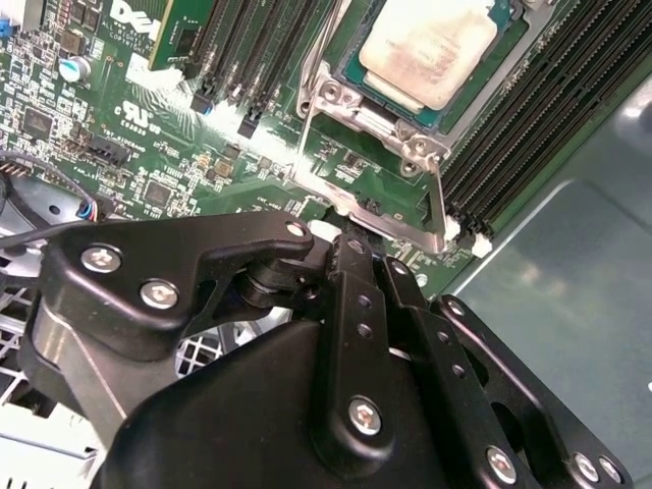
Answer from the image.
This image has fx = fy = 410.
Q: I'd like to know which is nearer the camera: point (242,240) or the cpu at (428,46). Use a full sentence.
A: Looking at point (242,240) and the cpu at (428,46), the camera sits closer to point (242,240).
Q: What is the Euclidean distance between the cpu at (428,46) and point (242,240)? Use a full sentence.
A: Measured in 3D, the distance from the cpu at (428,46) to point (242,240) is 113 mm.
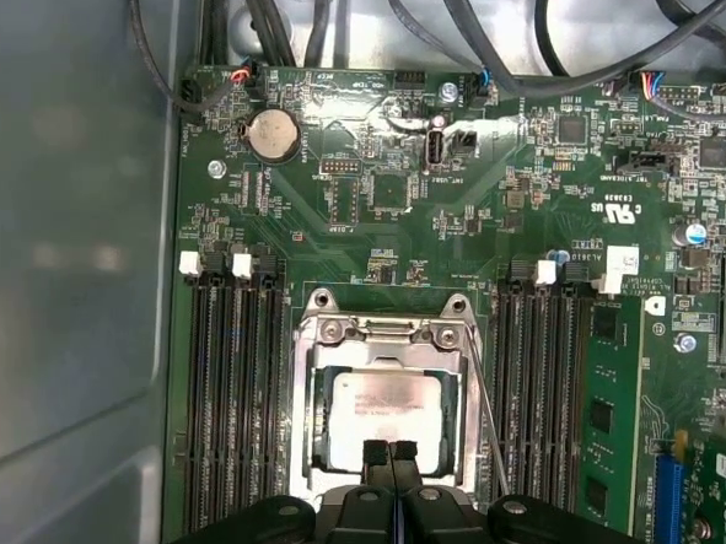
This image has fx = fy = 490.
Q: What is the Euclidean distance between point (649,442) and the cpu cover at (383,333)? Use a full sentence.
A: Measured in 3D, the distance from point (649,442) to the cpu cover at (383,333) is 118 mm.
